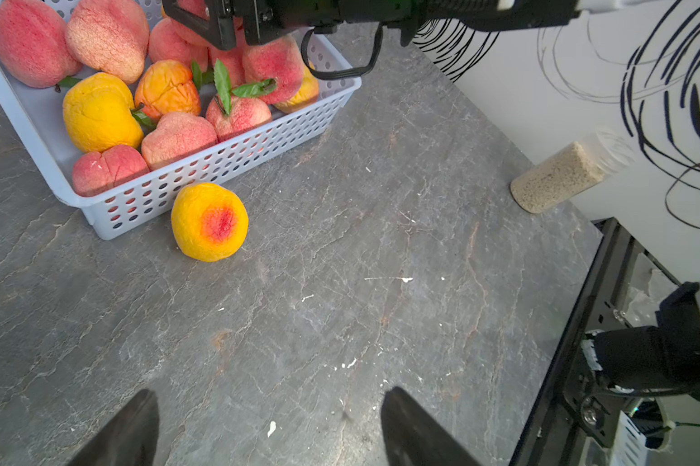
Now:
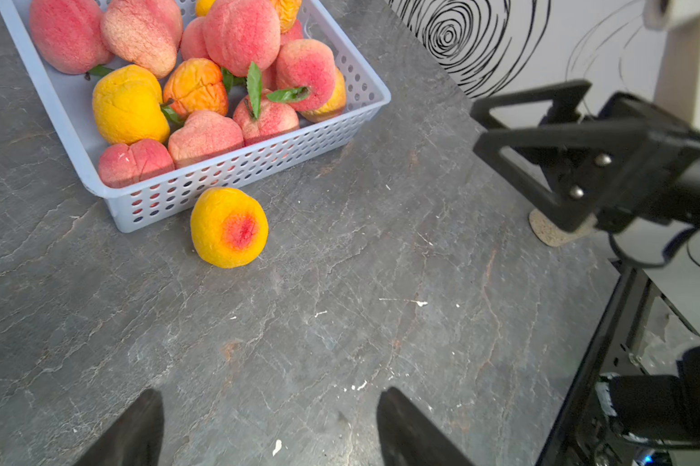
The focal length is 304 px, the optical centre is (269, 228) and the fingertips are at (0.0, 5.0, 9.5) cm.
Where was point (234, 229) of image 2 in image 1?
[213, 222]
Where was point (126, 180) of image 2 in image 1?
[100, 187]
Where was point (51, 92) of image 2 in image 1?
[17, 108]
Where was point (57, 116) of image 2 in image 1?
[25, 131]
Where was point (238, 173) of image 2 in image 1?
[214, 171]
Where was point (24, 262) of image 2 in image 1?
[11, 273]
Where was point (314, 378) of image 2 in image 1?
[304, 359]
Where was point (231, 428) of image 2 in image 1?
[226, 414]
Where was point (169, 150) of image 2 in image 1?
[142, 154]
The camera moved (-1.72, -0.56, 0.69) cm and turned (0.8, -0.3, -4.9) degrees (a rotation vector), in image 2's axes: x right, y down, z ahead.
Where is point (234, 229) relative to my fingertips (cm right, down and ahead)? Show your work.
Match in image 1: (213, 222)
Lens distortion: small
With the camera's turn undone = (213, 222) rotated by (-0.8, 0.3, 4.9) degrees = (215, 222)
Parallax in x = 215 - 234 = -19 px
Pixels from centre = 215 - 269 = -54 px
Depth = (focal length · move right - pixels from centre · move ahead) / parallax = (304 · (-1.72) - (-54) · 0.69) / (-19) = (-522.88 - (-37.26)) / (-19) = -485.62 / (-19) = 25.6 cm
Right of the camera = (x - centre x) · depth / focal length = (234 - 269) · 25.6 / 304 = -2.9 cm
Down from the camera = (y - centre y) · depth / focal length = (229 - 228) · 25.6 / 304 = 0.1 cm
From the fingertips = (right, down, depth) - fingertips = (-2.9, 0.1, 25.6) - (0.0, 5.0, 9.5) = (-2.9, -4.9, 16.1) cm
Between the fingers? no
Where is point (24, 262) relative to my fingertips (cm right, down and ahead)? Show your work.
Match in image 1: (11, 273)
Lens distortion: small
With the camera's turn undone = (11, 273) rotated by (-0.8, 0.3, 4.9) degrees = (10, 255)
Parallax in x = 10 - 24 = -14 px
Pixels from centre = 10 - 269 = -259 px
Depth = (focal length · move right - pixels from centre · move ahead) / parallax = (304 · (-1.72) - (-259) · 0.69) / (-14) = (-522.88 - (-178.71)) / (-14) = -344.17 / (-14) = 24.6 cm
Right of the camera ≈ -19.8 cm
Down from the camera ≈ 2.6 cm
From the fingertips = (right, down, depth) - fingertips = (-19.8, 2.6, 24.6) - (0.0, 5.0, 9.5) = (-19.8, -2.4, 15.1) cm
Between the fingers? no
